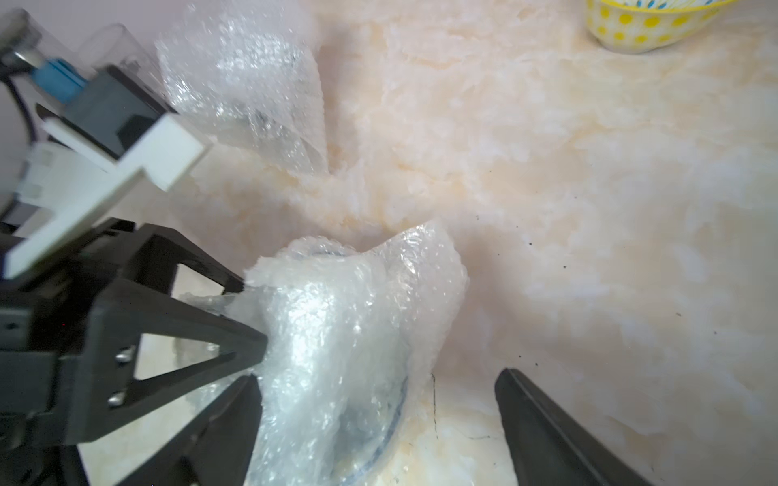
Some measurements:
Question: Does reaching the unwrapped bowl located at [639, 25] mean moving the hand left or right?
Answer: right

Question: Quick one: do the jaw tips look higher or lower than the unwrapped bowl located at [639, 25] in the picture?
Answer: Lower.

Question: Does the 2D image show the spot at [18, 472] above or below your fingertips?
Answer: Below.

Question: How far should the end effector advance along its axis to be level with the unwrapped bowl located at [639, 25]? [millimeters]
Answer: Roughly 194 millimeters.

